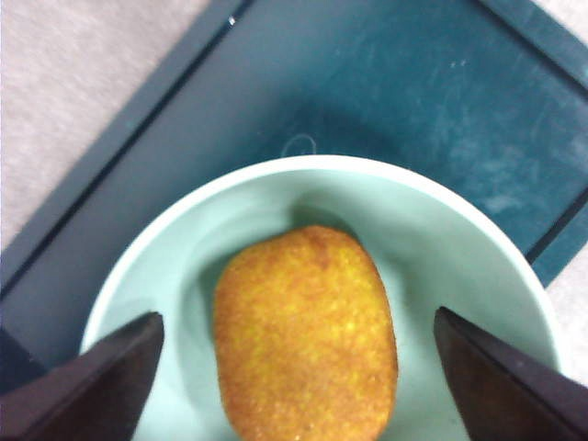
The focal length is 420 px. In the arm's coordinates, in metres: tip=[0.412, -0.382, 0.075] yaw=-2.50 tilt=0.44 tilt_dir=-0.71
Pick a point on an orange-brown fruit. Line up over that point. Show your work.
Orange-brown fruit: pixel (307, 334)
Going straight down, the gripper lands at: (304, 321)
Gap right in the image ≈ 0.001 m
Gap up in the image ≈ -0.002 m
Image right, in the arm's axes = (cos(yaw), sin(yaw)) = (cos(-2.50), sin(-2.50)) = (-0.801, -0.598)
Image up, in the arm's axes = (-sin(yaw), cos(yaw)) = (0.598, -0.801)
Move = gap right × image right + gap up × image up = 0.001 × (-0.801, -0.598) + (-0.002) × (0.598, -0.801) = (-0.002, 0.001) m
Goal = tip + move = (0.412, -0.382) + (-0.002, 0.001) = (0.410, -0.381) m
Length of the move = √((-0.002)² + 0.001²) = 0.002 m
Lined up before the move (within 0.02 m)? 0.002 < 0.02, so yes
